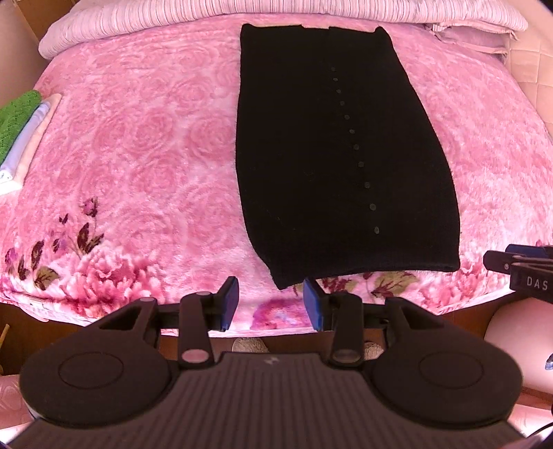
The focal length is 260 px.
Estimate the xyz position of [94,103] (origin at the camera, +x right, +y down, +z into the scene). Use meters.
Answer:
(-0.460, -0.310, 0.503)

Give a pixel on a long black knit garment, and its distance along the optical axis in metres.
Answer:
[332,152], 0.432 metres

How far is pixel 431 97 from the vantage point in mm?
516

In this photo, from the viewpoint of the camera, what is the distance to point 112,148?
0.45 m

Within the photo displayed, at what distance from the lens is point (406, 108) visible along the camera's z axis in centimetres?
47.6

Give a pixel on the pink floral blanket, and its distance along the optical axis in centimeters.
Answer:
(144, 162), 43.9 centimeters

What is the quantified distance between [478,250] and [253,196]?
0.43 meters

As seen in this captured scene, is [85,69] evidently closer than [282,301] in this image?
No

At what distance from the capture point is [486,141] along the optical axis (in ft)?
1.55

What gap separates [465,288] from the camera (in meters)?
0.36

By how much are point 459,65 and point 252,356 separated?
1.00 m

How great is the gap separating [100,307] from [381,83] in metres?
0.73

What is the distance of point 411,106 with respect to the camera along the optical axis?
480 millimetres

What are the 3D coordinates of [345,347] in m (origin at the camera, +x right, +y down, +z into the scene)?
(0.021, 0.035, 0.065)

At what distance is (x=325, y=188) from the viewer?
1.327 ft

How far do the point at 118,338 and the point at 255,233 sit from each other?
12.80 inches

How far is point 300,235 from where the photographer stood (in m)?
0.38

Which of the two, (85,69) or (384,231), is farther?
(85,69)
